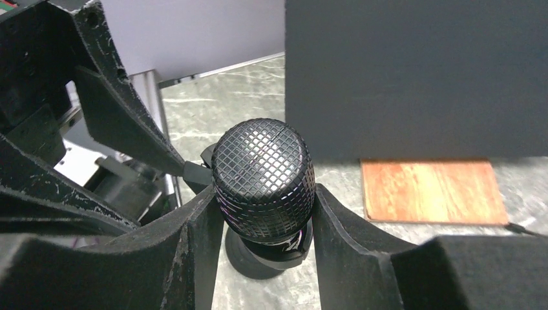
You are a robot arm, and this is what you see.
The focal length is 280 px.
(1) More than 3 in wide: is that true of the wooden board? Reply YES or NO.
Solution: YES
(2) What's nearer the camera in this picture, the wooden board or the black microphone?
Solution: the black microphone
(3) Please estimate the real-world length of the wooden board, taking its longest visible dimension. Round it.
Solution: approximately 9 in
